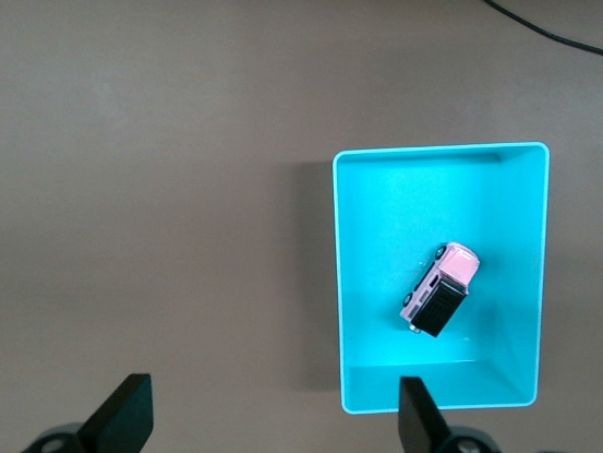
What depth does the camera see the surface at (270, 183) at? Somewhere near 57.7 centimetres.
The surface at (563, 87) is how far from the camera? The camera is 55.2 centimetres from the surface at (563, 87).
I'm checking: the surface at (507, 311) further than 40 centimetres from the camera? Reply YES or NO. YES
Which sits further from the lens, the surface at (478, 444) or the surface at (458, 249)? the surface at (458, 249)
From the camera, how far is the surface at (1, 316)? Roughly 61.2 centimetres.
